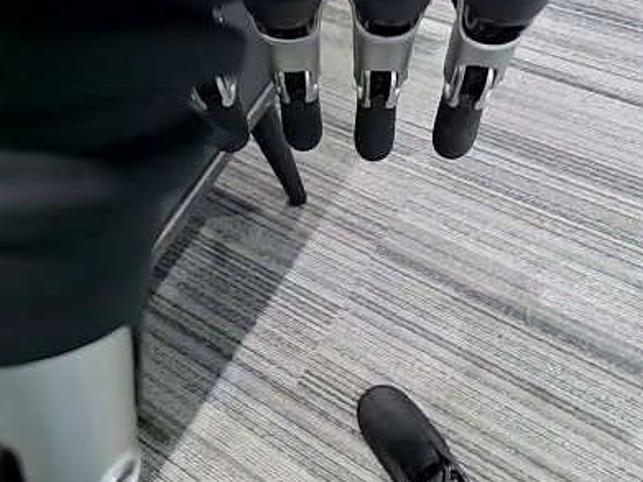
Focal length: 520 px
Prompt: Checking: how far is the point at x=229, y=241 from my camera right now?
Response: The camera is 0.671 m from the point at x=229, y=241.

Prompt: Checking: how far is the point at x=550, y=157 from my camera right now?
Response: The camera is 0.647 m from the point at x=550, y=157.

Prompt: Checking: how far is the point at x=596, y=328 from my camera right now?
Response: The camera is 0.552 m from the point at x=596, y=328.

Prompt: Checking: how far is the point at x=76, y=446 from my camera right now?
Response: The camera is 0.075 m from the point at x=76, y=446.

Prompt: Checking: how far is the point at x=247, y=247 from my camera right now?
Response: The camera is 0.663 m from the point at x=247, y=247.

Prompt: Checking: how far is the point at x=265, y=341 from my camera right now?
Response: The camera is 0.605 m from the point at x=265, y=341.

